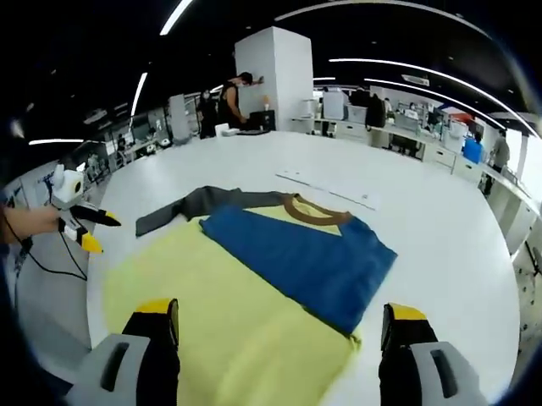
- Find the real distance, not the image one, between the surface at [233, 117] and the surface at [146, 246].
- Around 231 centimeters, point to point.
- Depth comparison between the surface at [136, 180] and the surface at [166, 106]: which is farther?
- Looks like the surface at [166, 106].
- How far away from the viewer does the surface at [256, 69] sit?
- Approximately 220 centimeters.
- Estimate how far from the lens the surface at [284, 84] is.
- Roughly 227 centimeters from the viewpoint.
